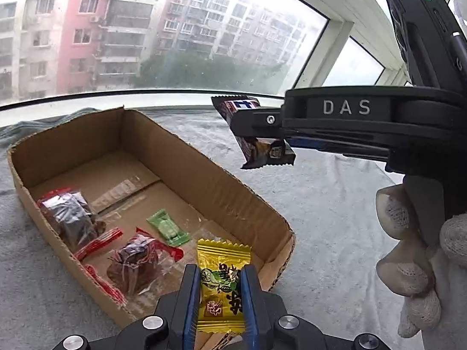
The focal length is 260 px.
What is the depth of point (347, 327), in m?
0.26
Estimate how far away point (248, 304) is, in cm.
9.4
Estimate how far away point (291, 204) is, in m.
0.38
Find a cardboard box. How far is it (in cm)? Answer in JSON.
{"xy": [62, 142], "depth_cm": 24.6}
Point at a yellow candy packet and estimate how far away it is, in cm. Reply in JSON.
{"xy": [220, 287], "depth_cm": 11.1}
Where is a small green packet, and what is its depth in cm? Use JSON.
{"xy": [169, 226], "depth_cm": 26.8}
